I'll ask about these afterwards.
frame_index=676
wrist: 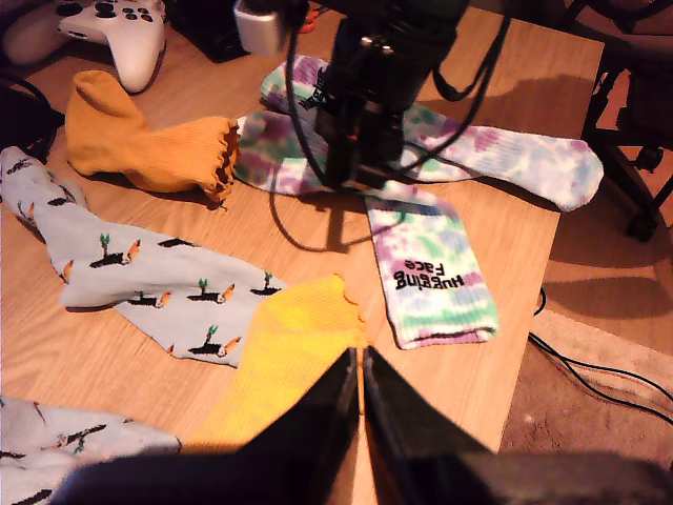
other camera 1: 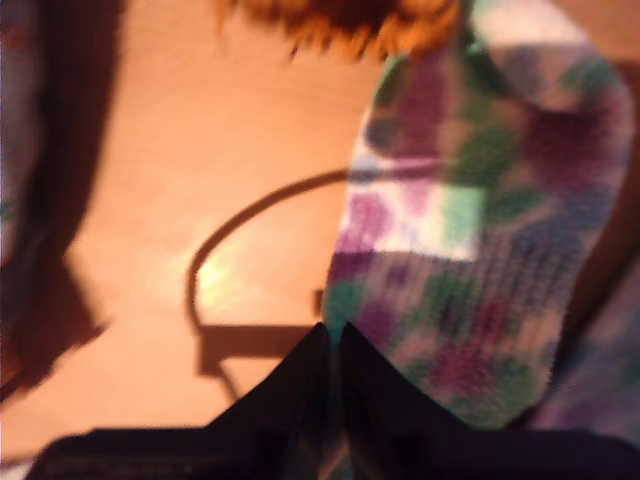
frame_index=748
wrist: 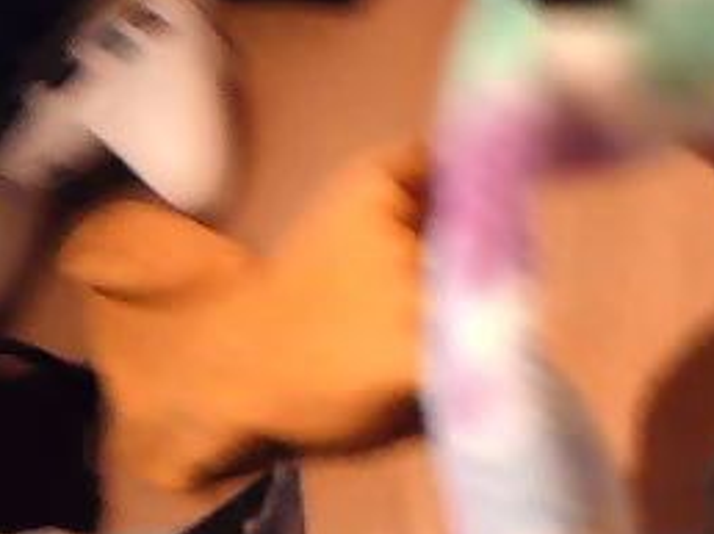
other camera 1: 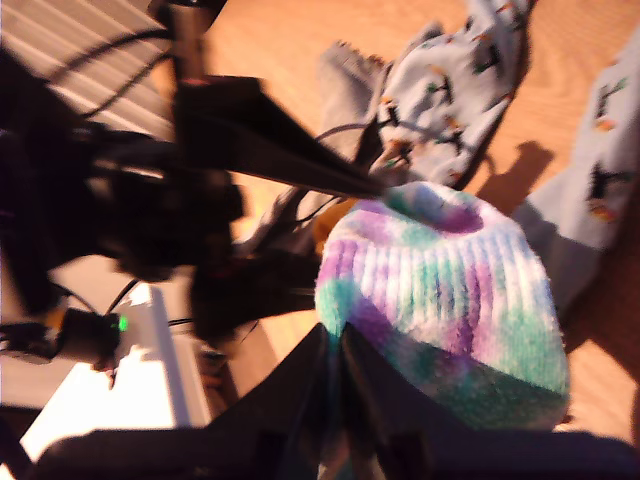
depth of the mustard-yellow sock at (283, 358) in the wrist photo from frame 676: 25.9cm
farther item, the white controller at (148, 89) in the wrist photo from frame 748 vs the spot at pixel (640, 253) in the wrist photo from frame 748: the white controller at (148, 89) in the wrist photo from frame 748
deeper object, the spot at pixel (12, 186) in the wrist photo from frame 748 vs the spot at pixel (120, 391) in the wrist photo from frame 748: the spot at pixel (12, 186) in the wrist photo from frame 748
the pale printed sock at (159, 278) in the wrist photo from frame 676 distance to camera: 30.1cm
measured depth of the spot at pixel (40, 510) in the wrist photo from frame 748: 41.1cm
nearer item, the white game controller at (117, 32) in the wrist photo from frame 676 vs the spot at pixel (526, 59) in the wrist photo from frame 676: the white game controller at (117, 32) in the wrist photo from frame 676
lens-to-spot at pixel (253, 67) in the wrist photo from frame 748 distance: 50.3cm
